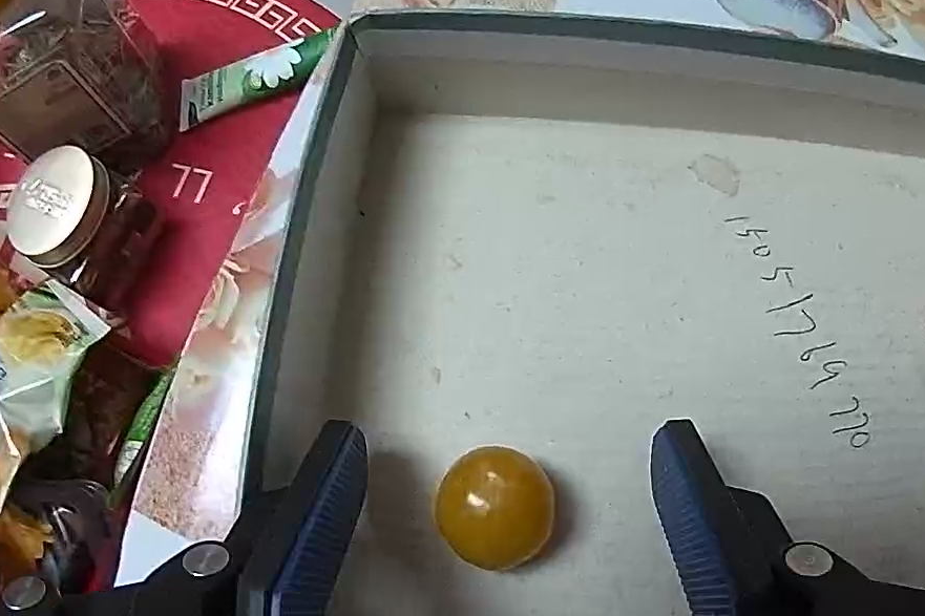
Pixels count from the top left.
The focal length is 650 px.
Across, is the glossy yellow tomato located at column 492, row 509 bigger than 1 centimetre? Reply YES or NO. YES.
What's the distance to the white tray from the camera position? 15.5 centimetres.
